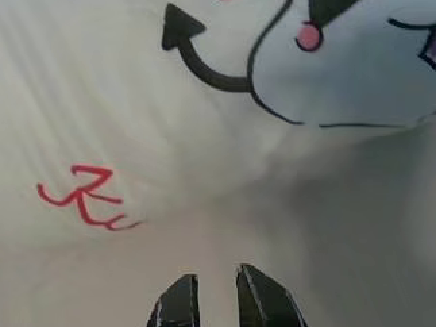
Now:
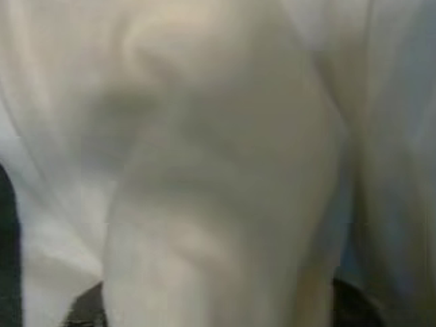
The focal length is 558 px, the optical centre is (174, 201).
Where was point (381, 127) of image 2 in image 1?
out of view
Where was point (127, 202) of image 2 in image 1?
out of view
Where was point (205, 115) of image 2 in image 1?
out of view
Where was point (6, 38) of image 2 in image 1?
out of view
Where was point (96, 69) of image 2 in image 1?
out of view
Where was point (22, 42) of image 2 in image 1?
out of view
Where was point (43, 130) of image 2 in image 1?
out of view
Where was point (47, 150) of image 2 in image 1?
out of view
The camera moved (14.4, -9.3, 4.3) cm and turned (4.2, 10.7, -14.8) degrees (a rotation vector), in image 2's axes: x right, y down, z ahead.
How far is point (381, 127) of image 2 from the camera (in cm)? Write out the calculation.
Match in image 1: out of view, so can't triangulate
Depth ≈ 9.4 cm
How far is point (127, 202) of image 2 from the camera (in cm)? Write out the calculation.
Match in image 1: out of view, so can't triangulate
Depth ≈ 8.1 cm
